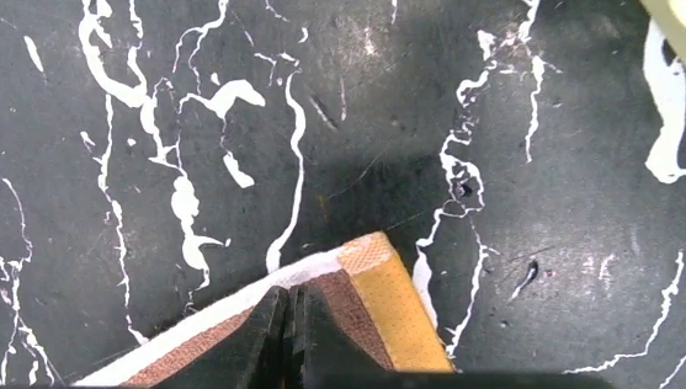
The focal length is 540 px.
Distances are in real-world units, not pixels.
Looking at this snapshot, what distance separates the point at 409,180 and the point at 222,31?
2.49 inches

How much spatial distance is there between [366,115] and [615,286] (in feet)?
0.26

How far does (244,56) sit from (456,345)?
100mm

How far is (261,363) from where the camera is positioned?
8.9 centimetres

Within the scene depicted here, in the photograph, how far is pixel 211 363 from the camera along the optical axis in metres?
0.09

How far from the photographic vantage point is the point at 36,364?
0.18 m

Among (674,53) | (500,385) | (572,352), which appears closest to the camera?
(500,385)

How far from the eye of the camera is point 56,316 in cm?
17.4

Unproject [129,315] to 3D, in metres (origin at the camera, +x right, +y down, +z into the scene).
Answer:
(-0.070, 0.040, 0.169)

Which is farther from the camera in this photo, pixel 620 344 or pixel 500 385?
pixel 620 344

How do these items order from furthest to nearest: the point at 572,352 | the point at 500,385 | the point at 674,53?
the point at 572,352 > the point at 674,53 > the point at 500,385

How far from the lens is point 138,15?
146mm

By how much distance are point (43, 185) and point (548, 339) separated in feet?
0.52

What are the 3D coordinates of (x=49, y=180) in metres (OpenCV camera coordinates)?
(-0.091, -0.004, 0.162)

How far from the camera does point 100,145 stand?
0.514ft

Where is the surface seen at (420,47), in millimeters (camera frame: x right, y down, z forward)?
(19, -36, 136)

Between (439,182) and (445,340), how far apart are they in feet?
0.15

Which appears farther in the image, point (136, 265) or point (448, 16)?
point (136, 265)

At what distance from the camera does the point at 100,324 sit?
0.17 meters

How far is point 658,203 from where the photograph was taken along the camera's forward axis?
13.5 centimetres

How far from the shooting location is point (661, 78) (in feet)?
0.42

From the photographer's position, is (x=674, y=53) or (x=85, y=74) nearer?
(x=674, y=53)
